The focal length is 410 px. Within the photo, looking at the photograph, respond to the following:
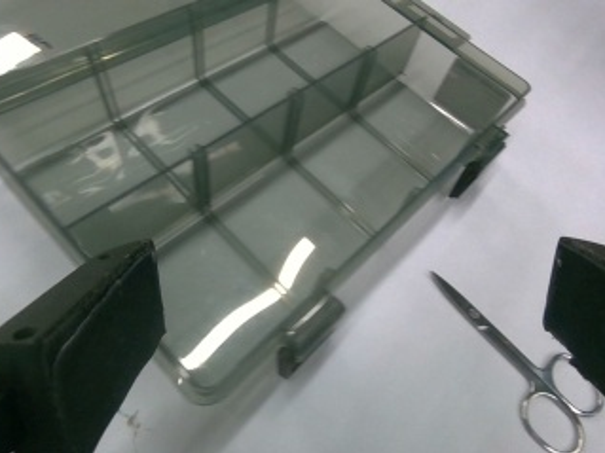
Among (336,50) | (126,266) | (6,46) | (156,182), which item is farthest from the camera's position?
(336,50)

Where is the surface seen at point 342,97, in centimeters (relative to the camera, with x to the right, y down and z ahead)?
(2.0, -6.3, 20.1)

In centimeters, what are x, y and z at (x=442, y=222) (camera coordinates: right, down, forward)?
(6.8, -0.2, 19.7)

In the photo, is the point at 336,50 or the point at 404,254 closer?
the point at 404,254

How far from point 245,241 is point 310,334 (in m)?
0.058

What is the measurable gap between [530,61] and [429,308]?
207mm

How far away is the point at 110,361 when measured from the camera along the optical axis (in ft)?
0.233

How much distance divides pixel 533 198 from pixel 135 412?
21.0 cm

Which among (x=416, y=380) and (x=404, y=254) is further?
(x=404, y=254)

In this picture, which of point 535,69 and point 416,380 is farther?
point 535,69

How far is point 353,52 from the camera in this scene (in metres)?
0.247

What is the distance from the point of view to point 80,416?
6.2cm

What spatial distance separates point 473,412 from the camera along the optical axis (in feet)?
0.512

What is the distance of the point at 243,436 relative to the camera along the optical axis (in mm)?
140

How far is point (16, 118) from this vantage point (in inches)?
6.36

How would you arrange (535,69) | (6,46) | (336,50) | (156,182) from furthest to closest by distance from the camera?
(535,69) → (336,50) → (6,46) → (156,182)

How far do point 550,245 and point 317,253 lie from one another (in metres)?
0.120

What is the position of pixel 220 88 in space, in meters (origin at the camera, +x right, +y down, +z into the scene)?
(-0.042, -0.071, 0.213)

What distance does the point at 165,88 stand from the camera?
0.203 m

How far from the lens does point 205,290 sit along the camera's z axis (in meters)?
0.161

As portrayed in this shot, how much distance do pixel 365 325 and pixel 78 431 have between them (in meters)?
0.120

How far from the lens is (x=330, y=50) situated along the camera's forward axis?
0.800 ft

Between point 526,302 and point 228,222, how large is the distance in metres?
0.138
